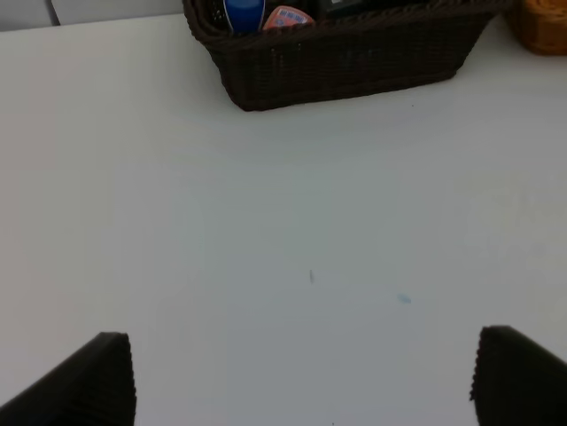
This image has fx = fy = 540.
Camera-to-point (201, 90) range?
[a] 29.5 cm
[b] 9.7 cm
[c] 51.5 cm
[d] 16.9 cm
c
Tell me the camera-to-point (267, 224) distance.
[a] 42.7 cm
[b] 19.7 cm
a
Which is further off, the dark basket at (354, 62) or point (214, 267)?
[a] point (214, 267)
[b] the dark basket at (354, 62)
b
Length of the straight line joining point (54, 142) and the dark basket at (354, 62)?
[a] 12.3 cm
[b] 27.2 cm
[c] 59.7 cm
b
